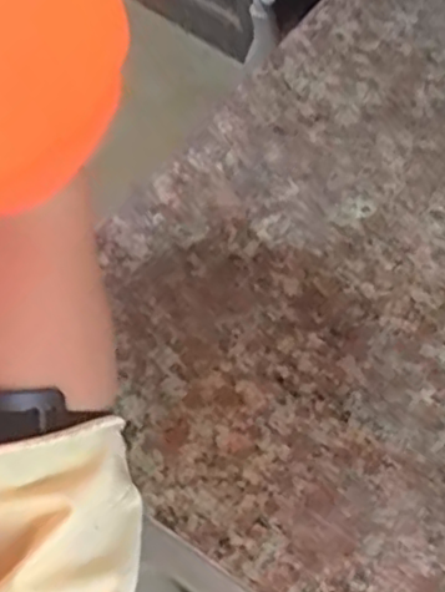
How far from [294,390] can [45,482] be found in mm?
135

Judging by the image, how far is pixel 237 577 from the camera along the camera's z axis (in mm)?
337

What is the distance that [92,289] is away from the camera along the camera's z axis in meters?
0.322

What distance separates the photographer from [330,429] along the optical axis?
367 mm

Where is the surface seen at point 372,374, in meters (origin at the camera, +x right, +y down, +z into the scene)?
(0.076, 0.040, 0.378)

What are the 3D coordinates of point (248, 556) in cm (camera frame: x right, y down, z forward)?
(1.1, 12.0, 34.1)

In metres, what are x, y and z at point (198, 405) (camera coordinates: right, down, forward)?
(-0.011, 0.055, 0.381)

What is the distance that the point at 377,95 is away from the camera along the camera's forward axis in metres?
0.466

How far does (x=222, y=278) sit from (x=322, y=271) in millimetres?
53

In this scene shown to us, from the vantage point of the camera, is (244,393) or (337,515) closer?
(337,515)

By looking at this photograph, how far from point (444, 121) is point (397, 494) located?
0.748ft

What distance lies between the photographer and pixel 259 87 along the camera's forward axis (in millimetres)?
477

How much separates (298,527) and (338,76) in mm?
273

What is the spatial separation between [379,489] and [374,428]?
0.031 metres

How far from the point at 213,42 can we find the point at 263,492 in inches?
56.50

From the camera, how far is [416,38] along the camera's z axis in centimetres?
48.4

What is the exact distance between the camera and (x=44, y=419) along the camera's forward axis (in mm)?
301

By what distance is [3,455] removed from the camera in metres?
0.289

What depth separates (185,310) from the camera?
0.409 meters
